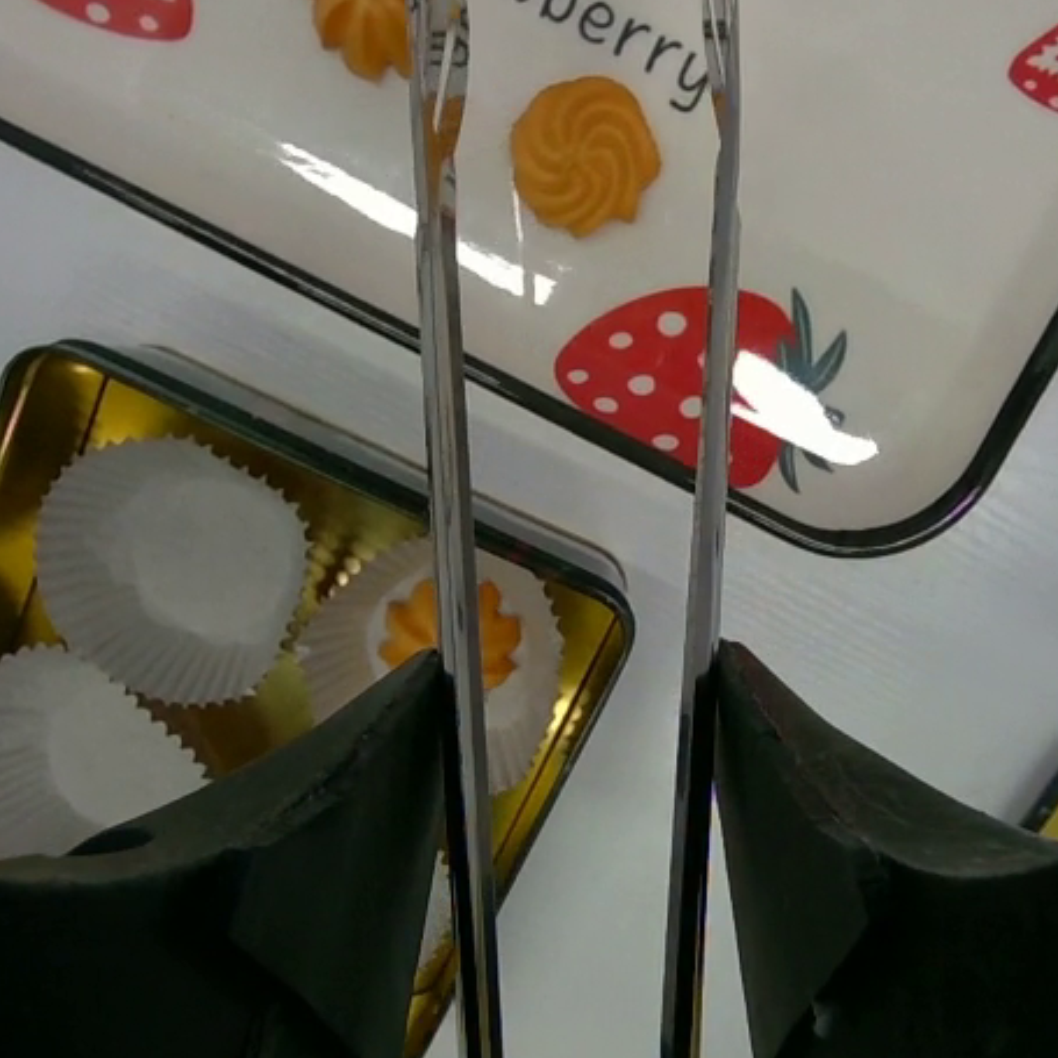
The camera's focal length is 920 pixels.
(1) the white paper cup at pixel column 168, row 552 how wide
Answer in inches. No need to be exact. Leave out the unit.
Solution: 3
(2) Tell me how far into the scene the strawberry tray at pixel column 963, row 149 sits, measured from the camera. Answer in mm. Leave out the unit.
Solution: 258
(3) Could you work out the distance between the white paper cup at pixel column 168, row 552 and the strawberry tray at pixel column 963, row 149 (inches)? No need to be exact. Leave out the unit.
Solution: 10
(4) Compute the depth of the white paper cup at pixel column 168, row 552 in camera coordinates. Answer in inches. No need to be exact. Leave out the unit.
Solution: 11
